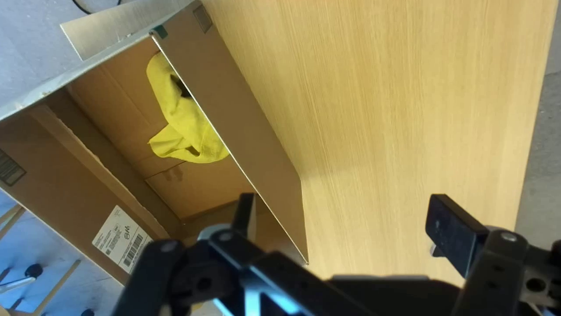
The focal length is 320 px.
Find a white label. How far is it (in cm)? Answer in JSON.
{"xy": [122, 238], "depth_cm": 66.4}
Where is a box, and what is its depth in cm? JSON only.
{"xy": [250, 141], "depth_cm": 56.4}
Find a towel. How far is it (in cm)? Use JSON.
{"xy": [189, 127], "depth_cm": 66.6}
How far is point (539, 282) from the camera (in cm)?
11.2
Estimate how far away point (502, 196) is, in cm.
86.3
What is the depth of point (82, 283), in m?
2.33
